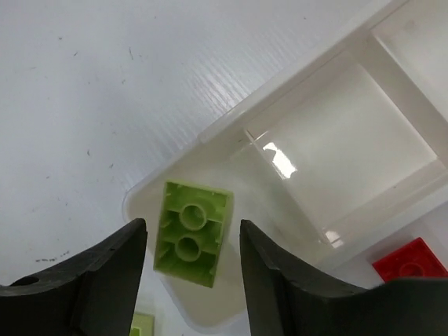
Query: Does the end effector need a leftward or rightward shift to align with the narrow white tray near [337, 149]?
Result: Right
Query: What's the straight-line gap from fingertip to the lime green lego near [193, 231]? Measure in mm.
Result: ~16 millimetres
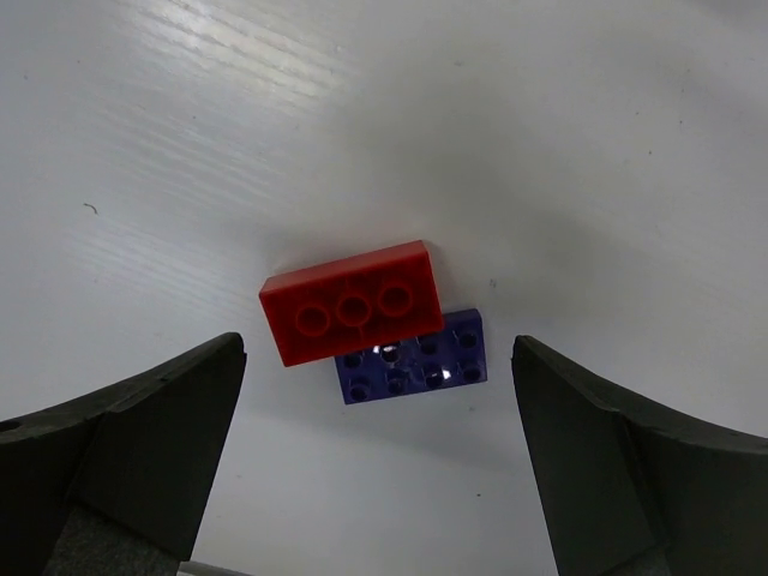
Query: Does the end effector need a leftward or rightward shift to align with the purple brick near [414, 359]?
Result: Right
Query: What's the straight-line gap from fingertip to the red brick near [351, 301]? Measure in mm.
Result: ~32 millimetres
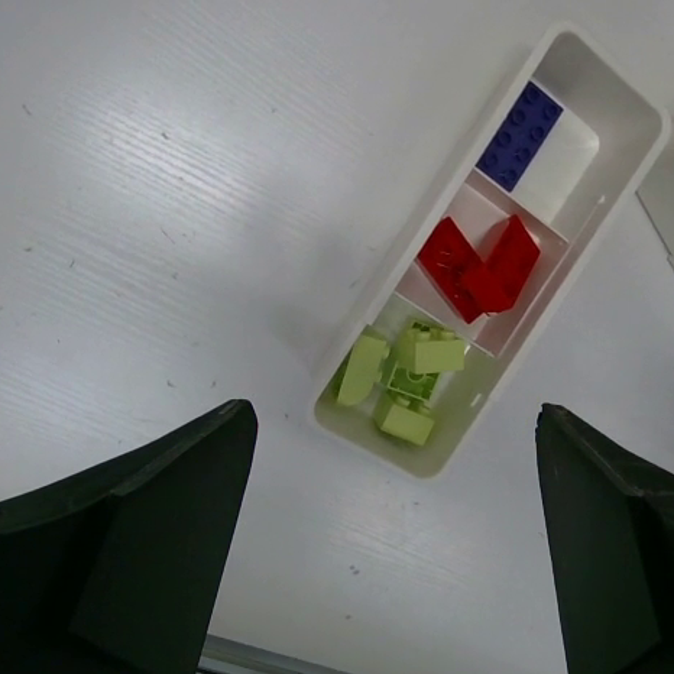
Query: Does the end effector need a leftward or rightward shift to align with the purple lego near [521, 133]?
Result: Right
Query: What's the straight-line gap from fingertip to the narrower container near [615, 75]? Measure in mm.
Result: ~273 millimetres
